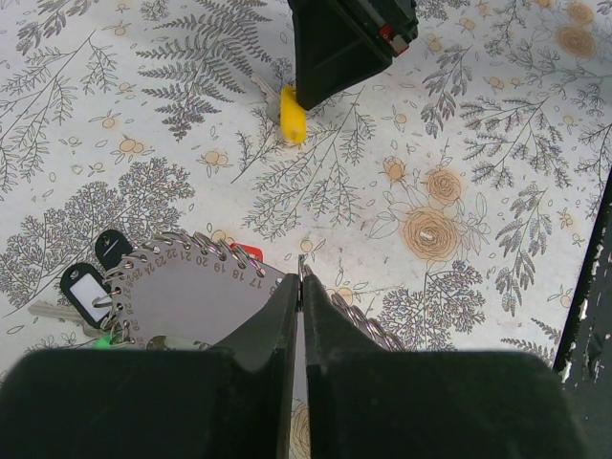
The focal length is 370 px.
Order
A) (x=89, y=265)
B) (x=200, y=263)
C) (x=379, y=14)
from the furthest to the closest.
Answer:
(x=89, y=265) > (x=379, y=14) > (x=200, y=263)

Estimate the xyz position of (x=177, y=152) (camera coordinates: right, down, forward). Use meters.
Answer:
(-0.093, -0.058, 0.263)

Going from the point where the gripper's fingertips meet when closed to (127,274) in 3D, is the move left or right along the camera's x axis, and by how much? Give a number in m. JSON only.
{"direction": "left", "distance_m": 0.084}

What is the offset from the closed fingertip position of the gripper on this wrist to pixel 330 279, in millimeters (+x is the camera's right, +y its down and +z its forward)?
(18, 11, 93)

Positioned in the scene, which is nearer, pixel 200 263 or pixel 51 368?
pixel 51 368

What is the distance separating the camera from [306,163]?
27.0cm

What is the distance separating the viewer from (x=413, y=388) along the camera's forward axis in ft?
0.10

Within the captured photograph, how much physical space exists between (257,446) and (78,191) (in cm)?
24.5

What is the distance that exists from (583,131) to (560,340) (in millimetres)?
181

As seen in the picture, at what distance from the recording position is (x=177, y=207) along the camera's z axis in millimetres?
249

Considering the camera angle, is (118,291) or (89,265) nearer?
(118,291)

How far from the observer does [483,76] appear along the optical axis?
318 mm

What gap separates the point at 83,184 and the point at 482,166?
288 millimetres

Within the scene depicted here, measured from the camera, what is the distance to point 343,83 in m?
0.25

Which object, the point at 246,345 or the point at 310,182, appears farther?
the point at 310,182

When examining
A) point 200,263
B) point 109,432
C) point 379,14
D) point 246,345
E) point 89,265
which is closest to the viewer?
point 109,432

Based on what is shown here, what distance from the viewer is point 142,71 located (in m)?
0.28

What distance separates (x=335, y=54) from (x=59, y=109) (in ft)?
0.66

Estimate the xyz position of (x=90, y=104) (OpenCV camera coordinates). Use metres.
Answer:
(-0.159, -0.095, 0.269)

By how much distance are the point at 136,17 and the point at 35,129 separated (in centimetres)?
12.3

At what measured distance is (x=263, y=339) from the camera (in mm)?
83

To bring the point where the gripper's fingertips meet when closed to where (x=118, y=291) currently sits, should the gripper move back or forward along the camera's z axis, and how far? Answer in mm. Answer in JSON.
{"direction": "forward", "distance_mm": 37}

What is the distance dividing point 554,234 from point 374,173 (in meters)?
0.14

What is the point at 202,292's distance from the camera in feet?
0.56

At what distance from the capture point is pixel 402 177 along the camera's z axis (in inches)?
10.81

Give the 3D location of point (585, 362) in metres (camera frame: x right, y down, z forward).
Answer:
(0.181, 0.084, 0.240)

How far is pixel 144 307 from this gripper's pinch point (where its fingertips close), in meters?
0.09
